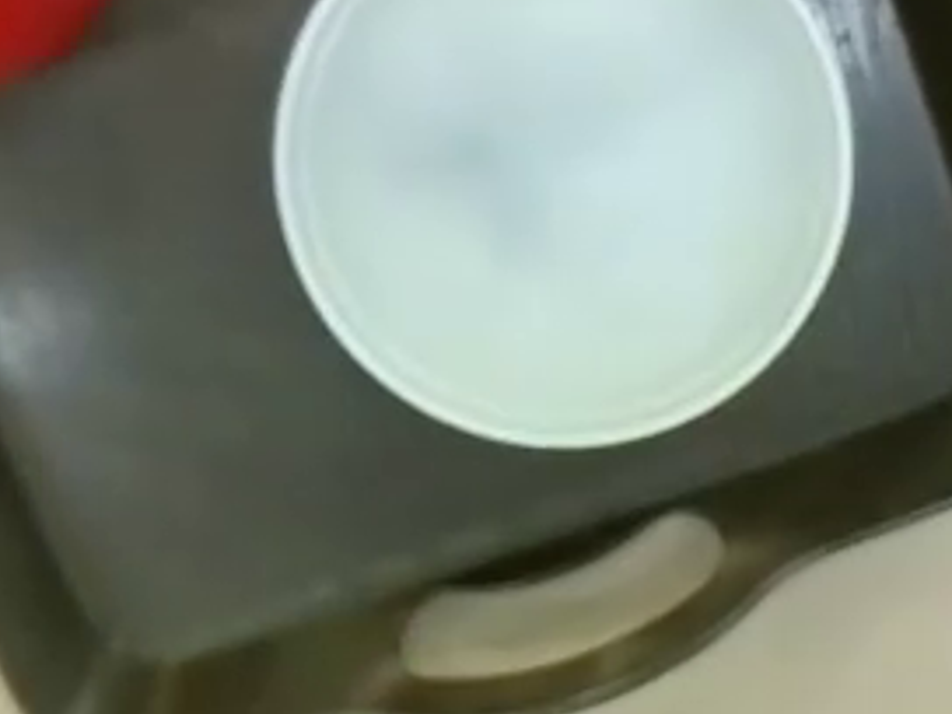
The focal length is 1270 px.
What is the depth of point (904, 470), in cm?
30.0
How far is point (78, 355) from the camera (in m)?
0.299
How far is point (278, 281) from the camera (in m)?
0.297
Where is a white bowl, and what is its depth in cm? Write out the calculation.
Pixel: (568, 106)
Endpoints: (274, 157), (848, 157)
Apparent span = 848 - 274 = 574 px
Actual span: about 13.0 cm
Distance = focal length * actual span / apparent span = 1270 * 13.0 / 574 = 28.8 cm
